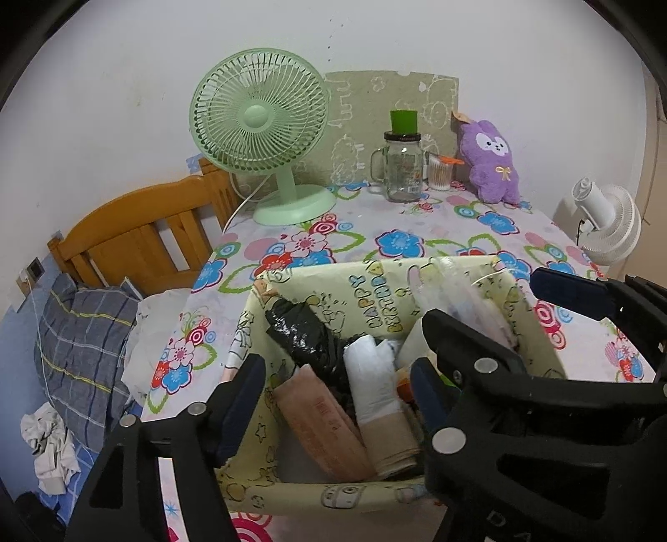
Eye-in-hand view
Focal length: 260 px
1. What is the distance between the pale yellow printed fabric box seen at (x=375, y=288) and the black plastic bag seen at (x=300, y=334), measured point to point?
0.066 metres.
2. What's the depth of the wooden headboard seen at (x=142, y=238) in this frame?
0.608 metres.
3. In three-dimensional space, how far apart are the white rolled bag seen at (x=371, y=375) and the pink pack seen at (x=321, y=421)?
0.044 metres.
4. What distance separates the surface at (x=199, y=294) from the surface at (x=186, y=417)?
0.317 metres.
